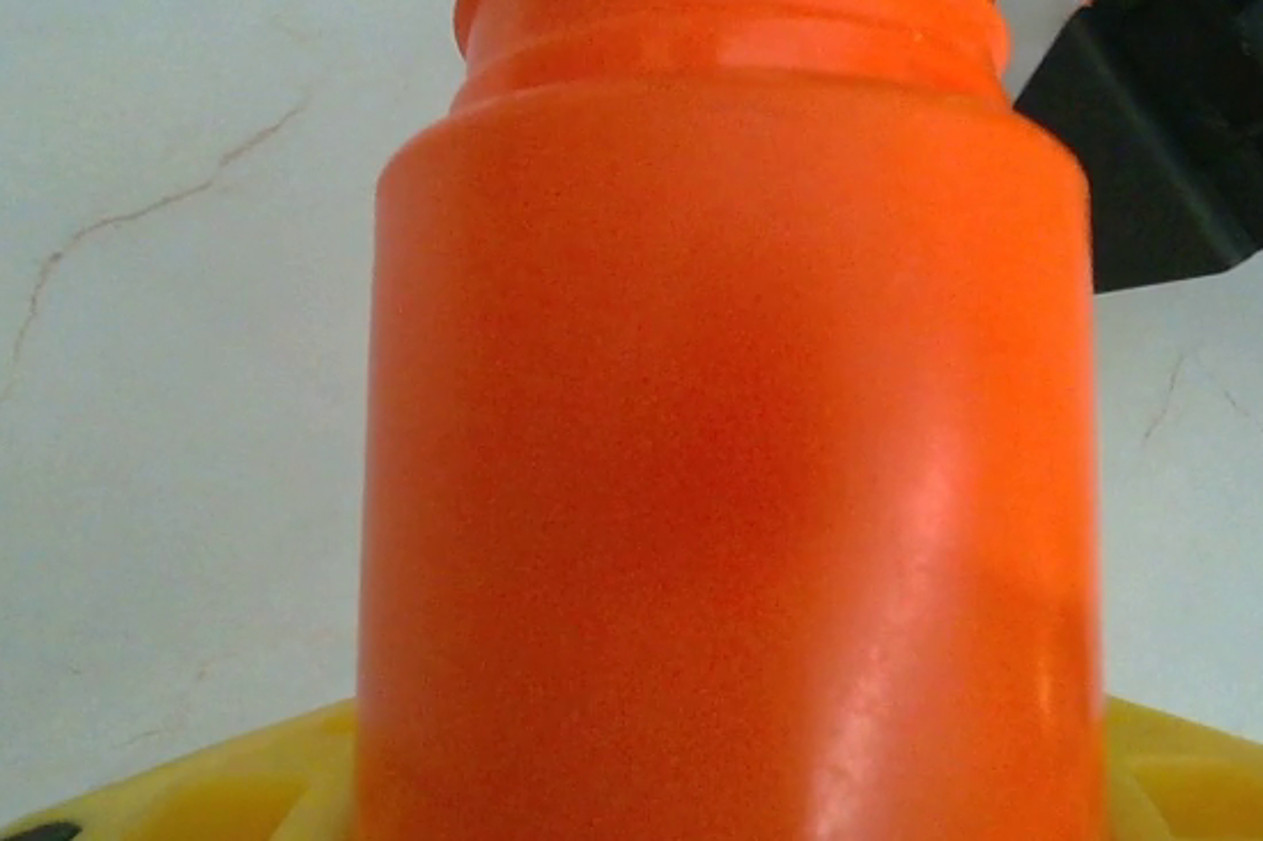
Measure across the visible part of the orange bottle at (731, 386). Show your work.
True size ≈ 5.3 cm
Edges: (370, 386), (1091, 386)
Apparent size = 1091 - 370 = 721 px
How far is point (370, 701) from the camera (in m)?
0.063
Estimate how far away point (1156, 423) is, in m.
0.265
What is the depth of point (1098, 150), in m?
0.181
